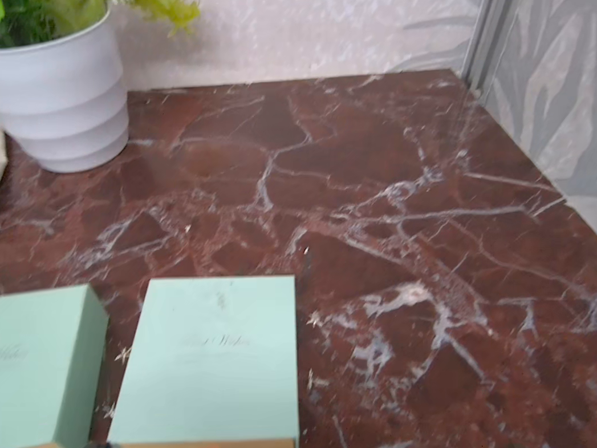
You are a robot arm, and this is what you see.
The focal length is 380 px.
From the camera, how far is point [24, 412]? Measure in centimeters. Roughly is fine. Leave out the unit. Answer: 19
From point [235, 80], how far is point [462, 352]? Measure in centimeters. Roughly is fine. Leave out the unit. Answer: 43
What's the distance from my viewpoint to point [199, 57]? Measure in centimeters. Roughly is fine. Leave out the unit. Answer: 50
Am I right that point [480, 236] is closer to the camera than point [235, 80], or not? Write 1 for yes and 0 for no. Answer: 1
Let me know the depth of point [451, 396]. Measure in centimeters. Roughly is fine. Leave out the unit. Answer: 23
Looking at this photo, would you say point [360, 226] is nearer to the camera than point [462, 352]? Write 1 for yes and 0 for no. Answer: 0
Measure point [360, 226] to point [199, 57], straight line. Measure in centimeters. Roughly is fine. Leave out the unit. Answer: 32
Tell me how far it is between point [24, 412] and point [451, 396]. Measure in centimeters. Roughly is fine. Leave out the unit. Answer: 23
